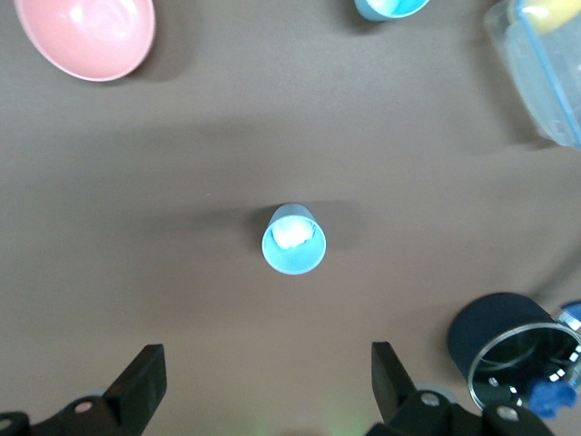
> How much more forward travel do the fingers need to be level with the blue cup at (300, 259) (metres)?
About 0.295 m.
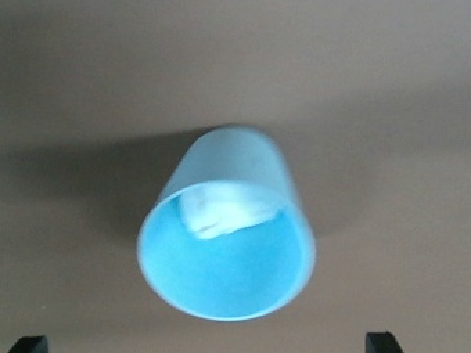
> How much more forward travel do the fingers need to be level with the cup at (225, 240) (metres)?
About 0.142 m.
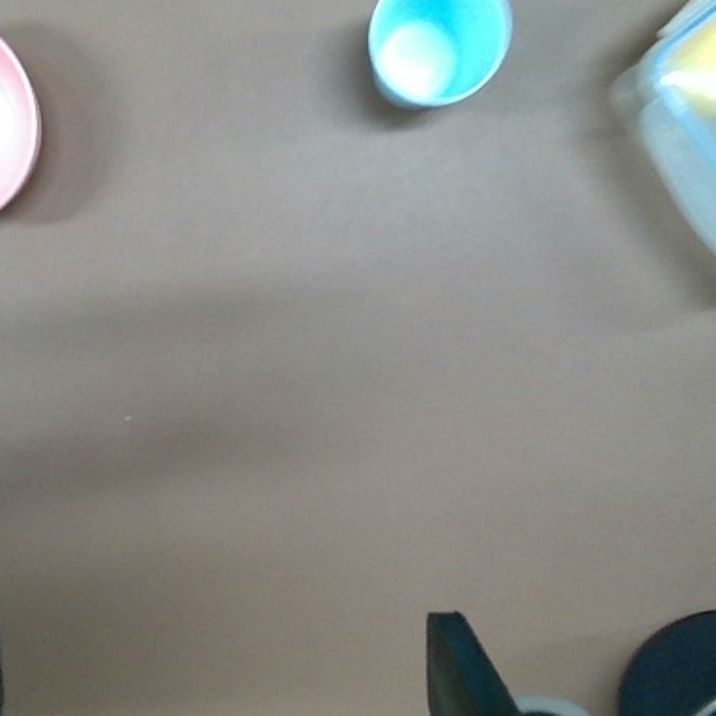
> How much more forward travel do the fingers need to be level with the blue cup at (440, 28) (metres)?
About 0.337 m.
